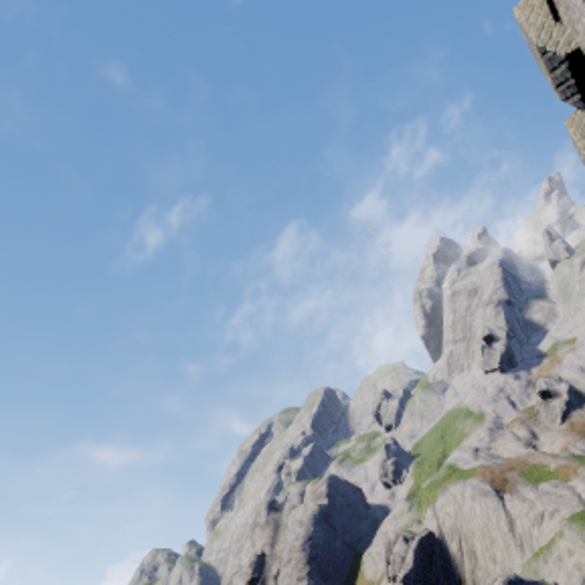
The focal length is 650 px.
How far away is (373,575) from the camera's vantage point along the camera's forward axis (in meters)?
74.6

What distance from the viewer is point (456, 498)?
217ft

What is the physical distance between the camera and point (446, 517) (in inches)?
2567

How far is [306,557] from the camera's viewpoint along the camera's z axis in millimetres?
77229

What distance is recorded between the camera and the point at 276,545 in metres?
82.8

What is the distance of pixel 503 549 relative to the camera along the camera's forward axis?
195 ft

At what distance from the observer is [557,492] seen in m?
60.4
